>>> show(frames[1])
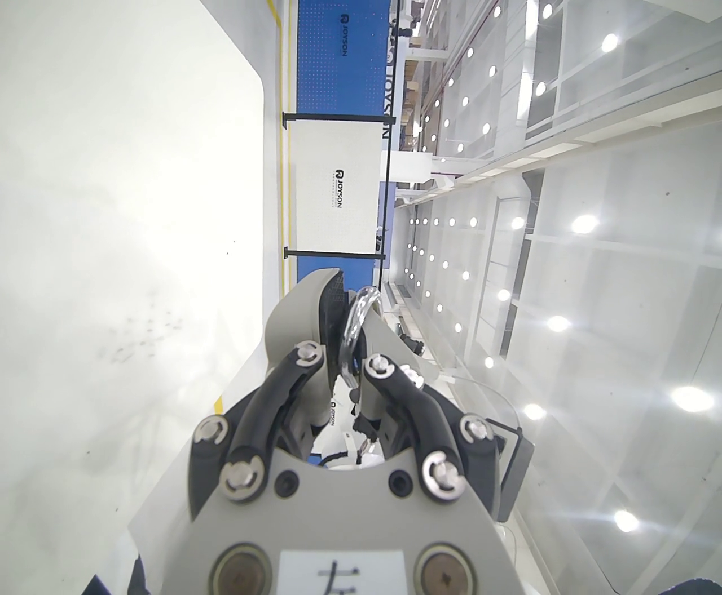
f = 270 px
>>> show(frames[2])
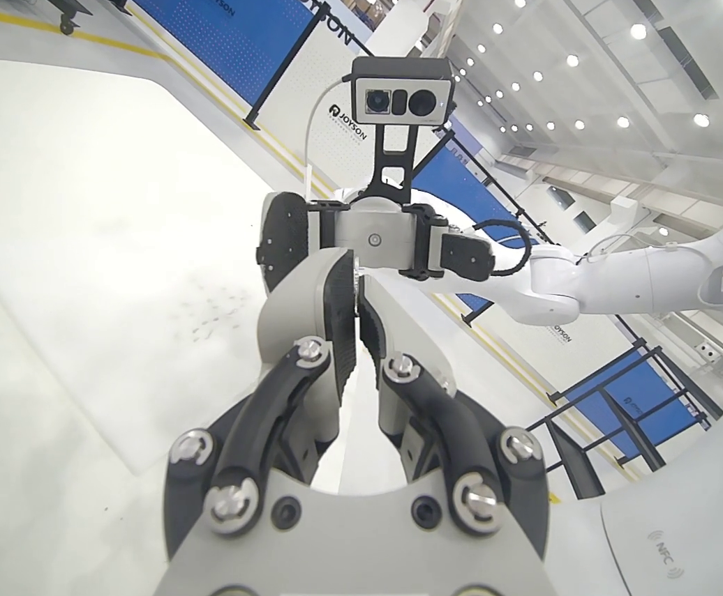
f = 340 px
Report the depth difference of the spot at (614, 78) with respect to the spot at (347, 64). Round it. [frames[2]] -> 7 feet
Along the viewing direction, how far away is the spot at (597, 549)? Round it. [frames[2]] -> 1 foot
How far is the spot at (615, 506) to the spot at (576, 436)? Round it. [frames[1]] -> 5 feet
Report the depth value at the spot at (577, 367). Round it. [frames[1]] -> 23 feet
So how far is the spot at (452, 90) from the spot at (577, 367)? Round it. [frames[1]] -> 39 feet
